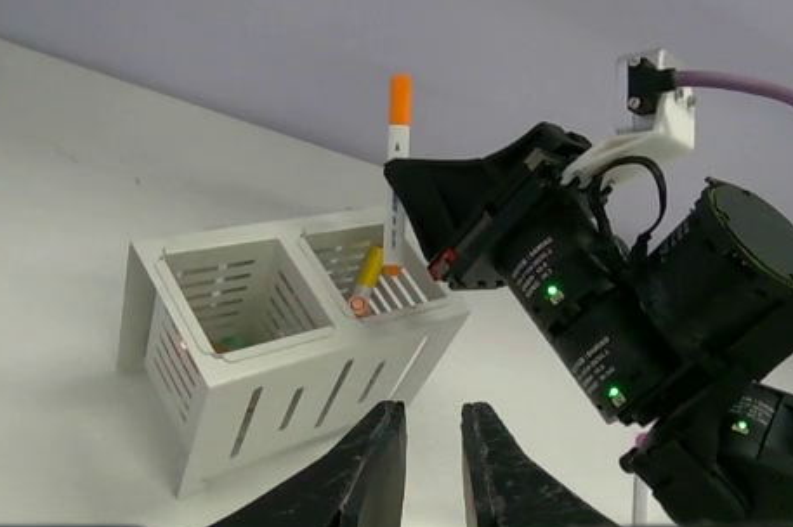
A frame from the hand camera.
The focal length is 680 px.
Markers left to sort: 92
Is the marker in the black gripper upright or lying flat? Upright
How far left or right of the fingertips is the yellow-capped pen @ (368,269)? 58mm left
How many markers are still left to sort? There are 92 markers left to sort.
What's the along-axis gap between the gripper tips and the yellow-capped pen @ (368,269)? Approximately 271mm
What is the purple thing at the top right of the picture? A cable
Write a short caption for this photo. A black robot arm holds an orange-capped marker over a white holder with two compartments.
